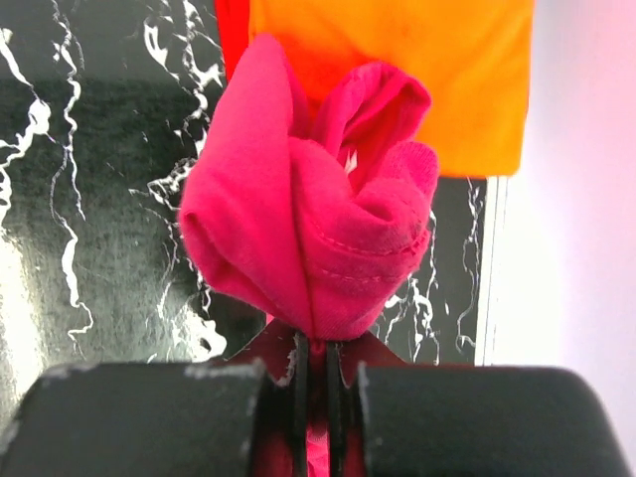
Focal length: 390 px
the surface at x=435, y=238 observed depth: 35.7 cm
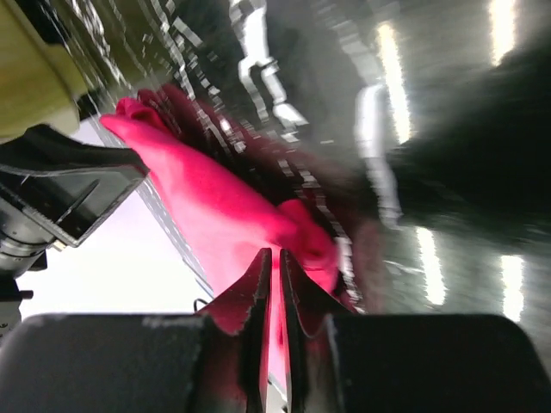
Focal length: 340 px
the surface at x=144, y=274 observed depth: 91.1 cm
